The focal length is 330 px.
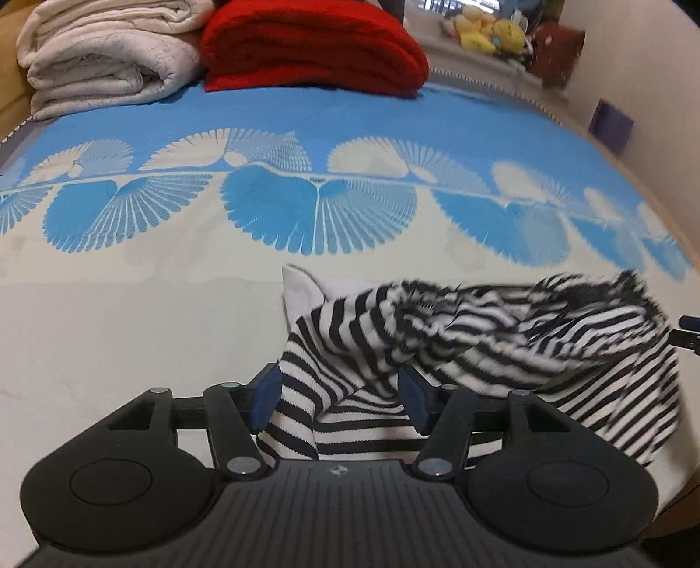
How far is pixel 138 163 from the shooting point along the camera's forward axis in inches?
16.61

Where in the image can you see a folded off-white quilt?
[105, 57]

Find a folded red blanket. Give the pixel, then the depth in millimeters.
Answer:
(315, 48), 609 millimeters

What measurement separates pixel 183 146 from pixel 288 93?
33.3cm

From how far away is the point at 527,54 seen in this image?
1088 millimetres

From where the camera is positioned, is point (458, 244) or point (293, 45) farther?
point (293, 45)

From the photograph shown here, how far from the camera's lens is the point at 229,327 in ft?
0.902

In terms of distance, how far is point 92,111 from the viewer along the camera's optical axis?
546 millimetres

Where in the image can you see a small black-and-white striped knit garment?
(481,350)

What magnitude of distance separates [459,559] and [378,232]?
36.8 cm

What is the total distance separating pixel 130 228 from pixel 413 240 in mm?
349

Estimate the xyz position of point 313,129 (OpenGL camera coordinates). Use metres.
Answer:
(-0.053, 0.301, -0.546)

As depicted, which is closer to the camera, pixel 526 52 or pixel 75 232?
pixel 75 232

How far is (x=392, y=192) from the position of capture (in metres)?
0.449

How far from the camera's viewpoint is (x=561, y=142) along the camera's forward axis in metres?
0.847

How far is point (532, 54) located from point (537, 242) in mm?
1449

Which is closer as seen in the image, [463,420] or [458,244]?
[463,420]

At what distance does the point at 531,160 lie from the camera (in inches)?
26.02

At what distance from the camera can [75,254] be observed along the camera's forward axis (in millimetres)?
295

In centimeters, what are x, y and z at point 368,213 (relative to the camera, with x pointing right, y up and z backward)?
(3.2, 10.1, -40.5)
